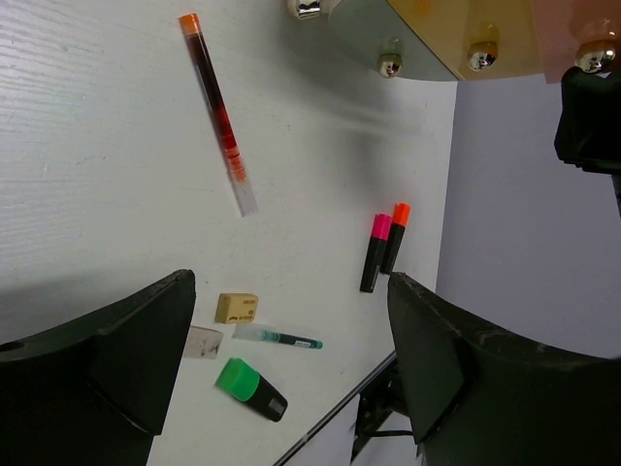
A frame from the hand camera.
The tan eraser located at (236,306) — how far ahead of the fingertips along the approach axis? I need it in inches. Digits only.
2.5
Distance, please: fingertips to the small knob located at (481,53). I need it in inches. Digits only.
10.1
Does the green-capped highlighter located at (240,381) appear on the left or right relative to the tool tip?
left
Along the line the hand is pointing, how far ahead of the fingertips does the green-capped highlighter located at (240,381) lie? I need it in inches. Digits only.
0.9
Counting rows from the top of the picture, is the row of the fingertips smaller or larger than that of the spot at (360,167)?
larger
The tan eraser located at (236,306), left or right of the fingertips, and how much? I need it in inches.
left 1.8
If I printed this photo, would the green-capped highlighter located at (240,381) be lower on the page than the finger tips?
yes
